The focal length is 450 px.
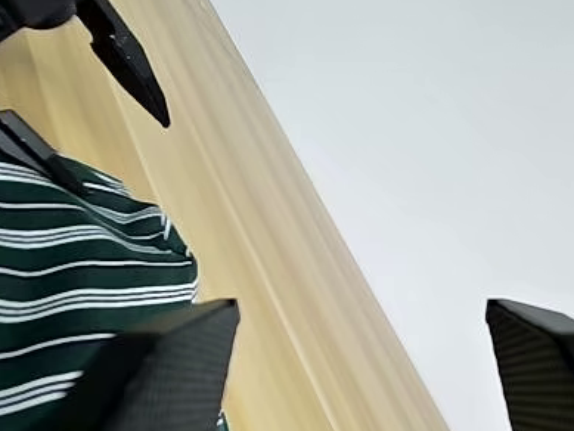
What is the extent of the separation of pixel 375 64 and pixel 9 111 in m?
0.581

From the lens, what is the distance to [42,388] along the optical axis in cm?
19.5

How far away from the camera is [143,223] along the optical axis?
0.319m

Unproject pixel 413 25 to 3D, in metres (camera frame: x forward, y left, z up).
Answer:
(0.725, -0.196, 0.286)

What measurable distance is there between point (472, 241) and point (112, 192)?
502 millimetres

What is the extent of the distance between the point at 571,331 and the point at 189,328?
64 mm

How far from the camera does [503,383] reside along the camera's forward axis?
0.084 meters

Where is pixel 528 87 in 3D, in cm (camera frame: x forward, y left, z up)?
(63.8, -33.8, 17.6)

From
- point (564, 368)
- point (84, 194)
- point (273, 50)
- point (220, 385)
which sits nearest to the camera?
point (564, 368)

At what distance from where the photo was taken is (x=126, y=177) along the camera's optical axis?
36.2 centimetres

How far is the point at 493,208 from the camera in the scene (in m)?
0.630

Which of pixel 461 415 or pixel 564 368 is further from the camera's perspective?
pixel 461 415

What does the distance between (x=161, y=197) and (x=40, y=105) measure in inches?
4.00

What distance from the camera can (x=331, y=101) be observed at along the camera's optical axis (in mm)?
755

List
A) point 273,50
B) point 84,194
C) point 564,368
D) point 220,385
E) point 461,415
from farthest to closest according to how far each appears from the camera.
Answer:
1. point 273,50
2. point 461,415
3. point 84,194
4. point 220,385
5. point 564,368

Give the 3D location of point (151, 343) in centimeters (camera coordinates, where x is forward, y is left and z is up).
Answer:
(7.2, 2.2, -2.1)

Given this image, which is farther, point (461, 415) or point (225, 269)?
point (461, 415)

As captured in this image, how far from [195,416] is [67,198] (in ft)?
0.742

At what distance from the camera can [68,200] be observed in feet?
0.902

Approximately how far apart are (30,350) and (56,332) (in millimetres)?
15

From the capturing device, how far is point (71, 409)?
6.7cm

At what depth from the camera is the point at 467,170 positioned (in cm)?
65.4

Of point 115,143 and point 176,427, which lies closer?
point 176,427
